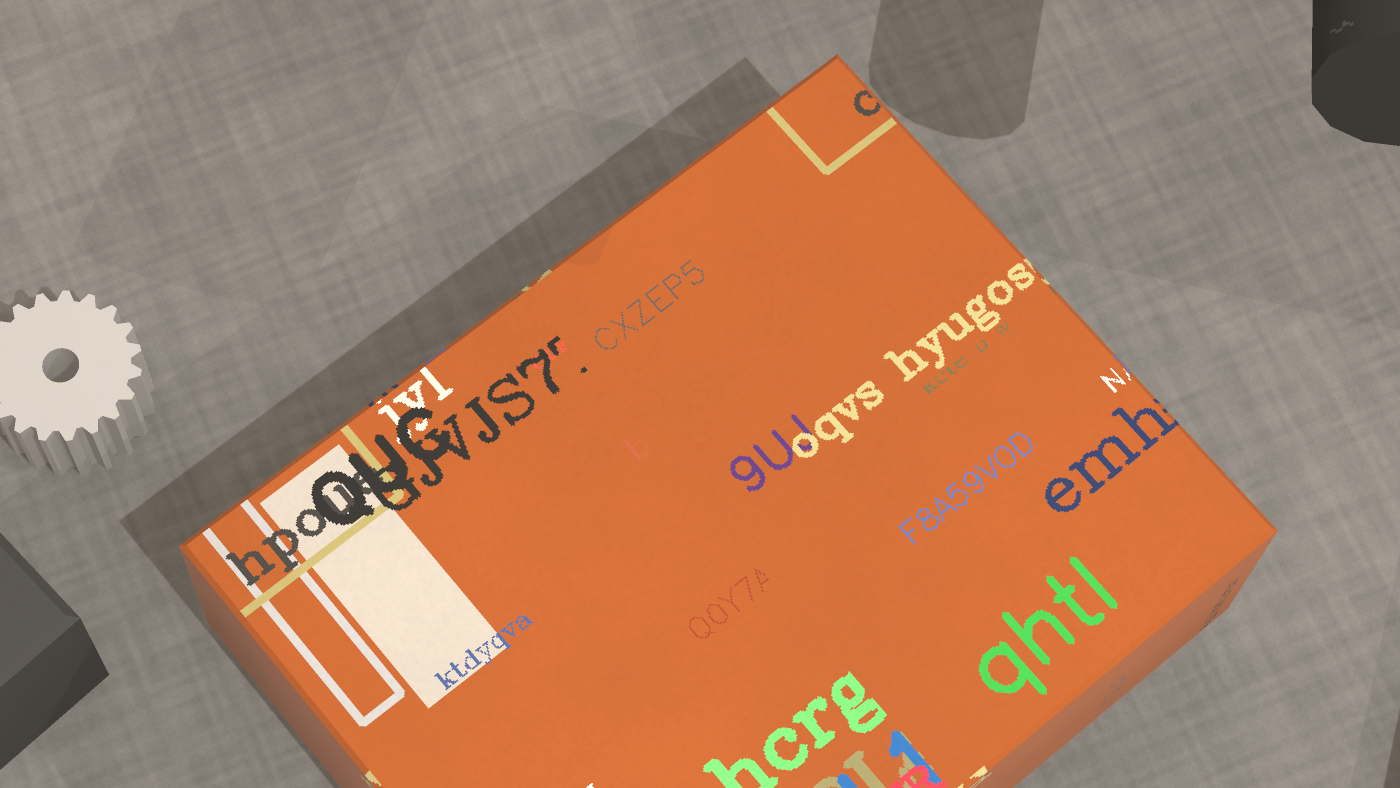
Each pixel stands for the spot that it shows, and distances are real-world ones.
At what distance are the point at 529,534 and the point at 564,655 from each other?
1.8cm

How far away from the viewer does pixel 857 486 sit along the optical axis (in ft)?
1.501

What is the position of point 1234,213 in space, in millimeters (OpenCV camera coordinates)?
(84, -28, 517)

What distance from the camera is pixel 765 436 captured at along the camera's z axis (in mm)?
460

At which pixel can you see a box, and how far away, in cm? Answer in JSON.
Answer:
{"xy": [739, 504], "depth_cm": 45.6}

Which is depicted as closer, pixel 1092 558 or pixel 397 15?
pixel 1092 558

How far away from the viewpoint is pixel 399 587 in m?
0.450

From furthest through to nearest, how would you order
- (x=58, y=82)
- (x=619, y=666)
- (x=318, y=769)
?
1. (x=58, y=82)
2. (x=318, y=769)
3. (x=619, y=666)

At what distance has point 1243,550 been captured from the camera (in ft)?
1.497

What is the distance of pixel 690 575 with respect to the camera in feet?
1.484

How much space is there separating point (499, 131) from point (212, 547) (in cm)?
9.8

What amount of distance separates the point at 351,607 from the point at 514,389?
3.8 centimetres

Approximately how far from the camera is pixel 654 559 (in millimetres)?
453

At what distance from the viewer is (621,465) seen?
45.7cm

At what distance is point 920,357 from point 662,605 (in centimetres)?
5.2

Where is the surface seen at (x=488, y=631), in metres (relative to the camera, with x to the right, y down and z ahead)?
(-0.029, 0.032, 0.449)

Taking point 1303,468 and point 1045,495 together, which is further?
point 1303,468

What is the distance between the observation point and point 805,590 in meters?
0.452
